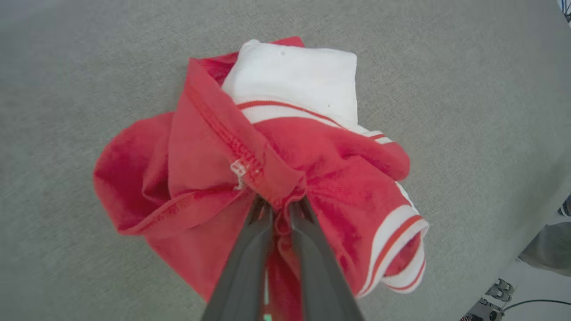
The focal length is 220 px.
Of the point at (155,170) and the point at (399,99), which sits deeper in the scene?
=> The point at (399,99)
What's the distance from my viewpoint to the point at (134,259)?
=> 15.6 cm
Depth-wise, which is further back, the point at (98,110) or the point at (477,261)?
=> The point at (477,261)
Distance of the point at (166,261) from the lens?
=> 14.8 cm
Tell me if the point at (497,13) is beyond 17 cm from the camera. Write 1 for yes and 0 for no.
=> 1
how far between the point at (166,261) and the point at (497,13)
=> 45.1 cm
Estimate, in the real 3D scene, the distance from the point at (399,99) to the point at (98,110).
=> 25.7 cm
